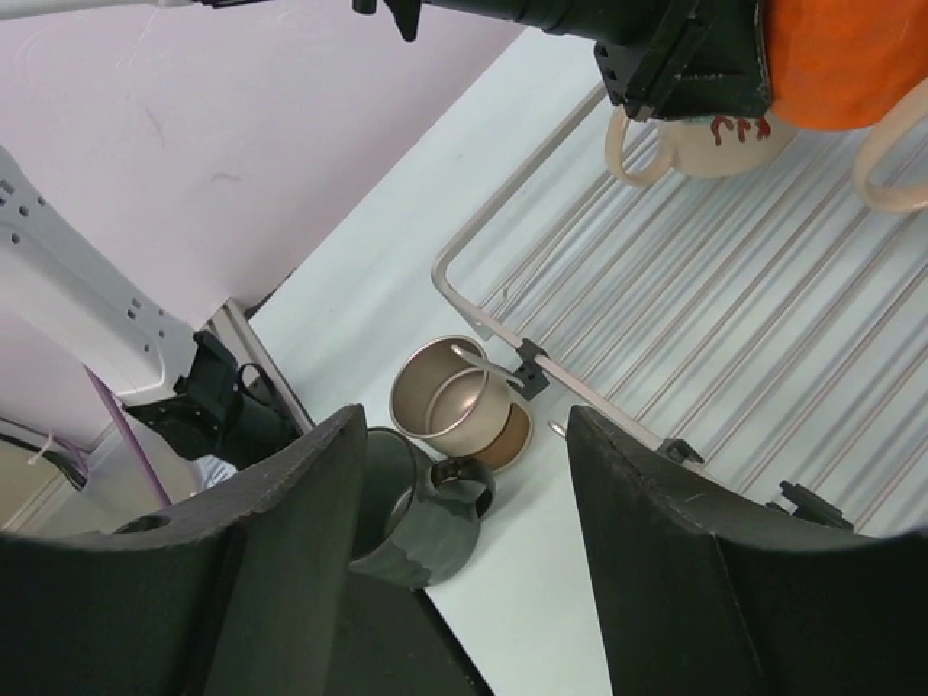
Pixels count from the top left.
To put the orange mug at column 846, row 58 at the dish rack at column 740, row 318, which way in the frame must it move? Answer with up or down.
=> Down.
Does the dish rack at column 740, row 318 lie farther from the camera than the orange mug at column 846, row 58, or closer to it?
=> Farther.
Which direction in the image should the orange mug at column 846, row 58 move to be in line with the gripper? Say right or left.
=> Left.
